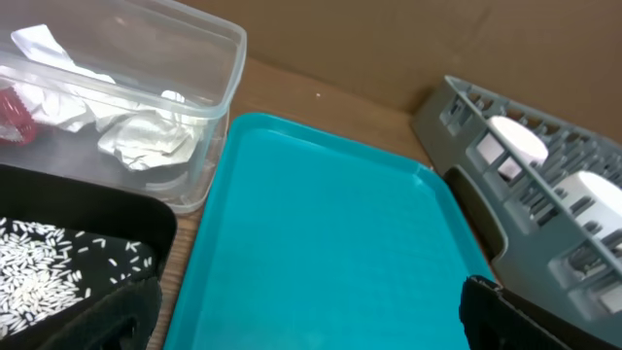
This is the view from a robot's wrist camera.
Q: What distance is the dish rack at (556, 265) from the robot's fingertips? Give it in cm. Round it. Return JSON.
A: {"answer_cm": 34}
